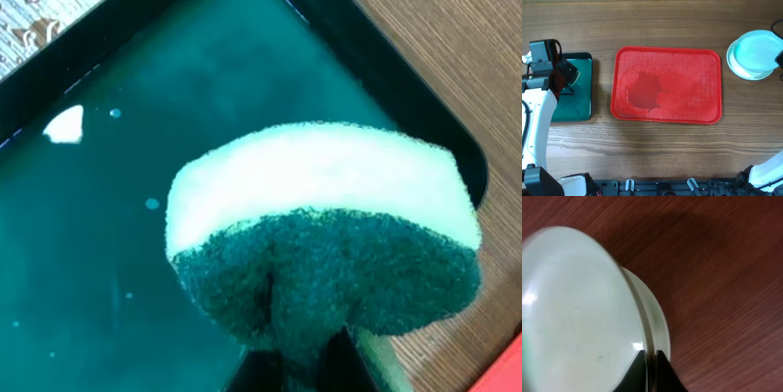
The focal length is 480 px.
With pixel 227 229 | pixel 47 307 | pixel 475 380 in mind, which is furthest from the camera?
pixel 475 380

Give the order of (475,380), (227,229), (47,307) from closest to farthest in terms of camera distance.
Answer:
1. (227,229)
2. (47,307)
3. (475,380)

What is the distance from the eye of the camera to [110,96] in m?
0.24

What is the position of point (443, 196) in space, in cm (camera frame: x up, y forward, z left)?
(0.0, 7.0, -2.8)

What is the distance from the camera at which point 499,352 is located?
276 mm

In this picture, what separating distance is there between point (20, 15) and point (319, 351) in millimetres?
228

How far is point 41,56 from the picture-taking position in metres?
0.20

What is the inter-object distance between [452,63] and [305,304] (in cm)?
25.1

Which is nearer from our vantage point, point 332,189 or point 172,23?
point 332,189

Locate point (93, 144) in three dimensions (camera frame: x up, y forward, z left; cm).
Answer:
(2.5, 23.6, 8.0)

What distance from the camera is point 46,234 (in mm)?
230

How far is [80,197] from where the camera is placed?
23.4cm

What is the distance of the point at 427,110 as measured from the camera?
238mm

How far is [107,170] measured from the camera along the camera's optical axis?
237 mm

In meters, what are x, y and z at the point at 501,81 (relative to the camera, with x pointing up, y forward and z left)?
(0.072, 0.284, -0.151)

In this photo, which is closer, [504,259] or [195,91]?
[195,91]

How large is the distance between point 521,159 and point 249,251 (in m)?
0.27

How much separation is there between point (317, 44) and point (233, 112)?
6.0 centimetres

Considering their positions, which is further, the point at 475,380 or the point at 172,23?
the point at 475,380

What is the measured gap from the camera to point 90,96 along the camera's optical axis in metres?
0.24

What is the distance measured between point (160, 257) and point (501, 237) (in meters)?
0.20

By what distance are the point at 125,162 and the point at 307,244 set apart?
186 millimetres

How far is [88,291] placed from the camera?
233mm
